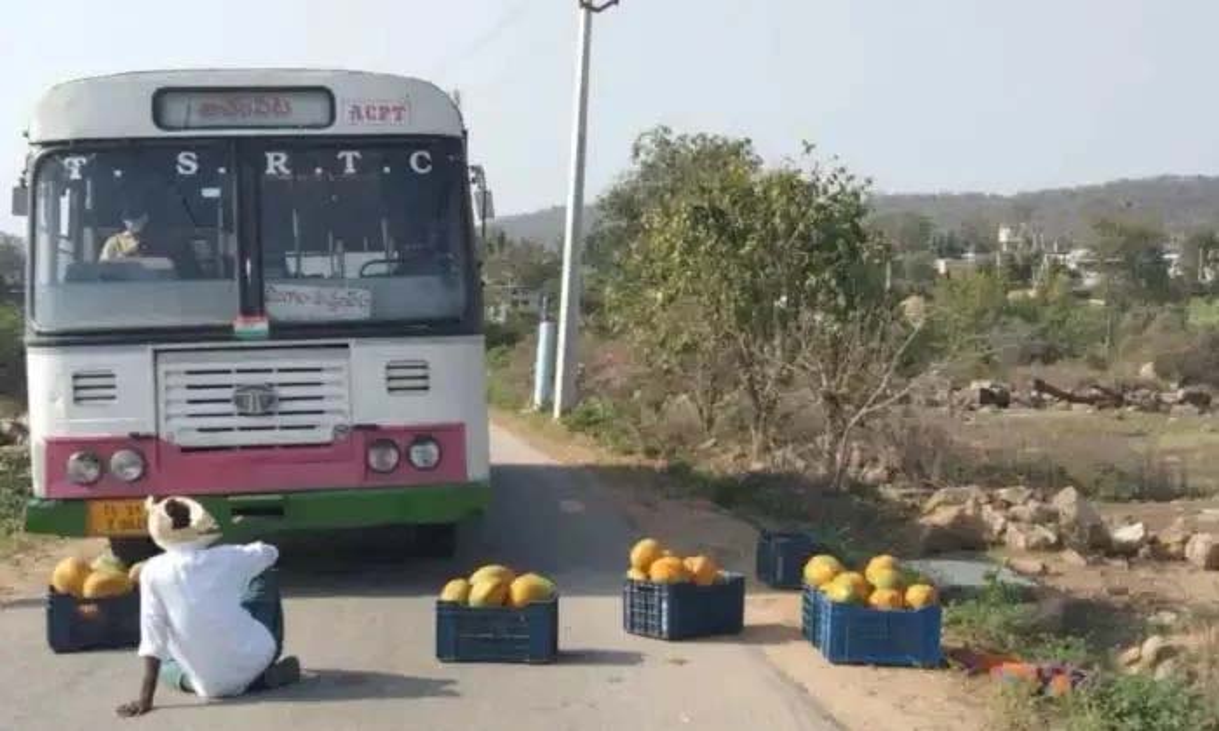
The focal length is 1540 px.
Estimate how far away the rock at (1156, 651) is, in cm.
832.0
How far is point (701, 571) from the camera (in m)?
8.484
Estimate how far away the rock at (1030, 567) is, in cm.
1096.5
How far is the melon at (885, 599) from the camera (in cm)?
781.2
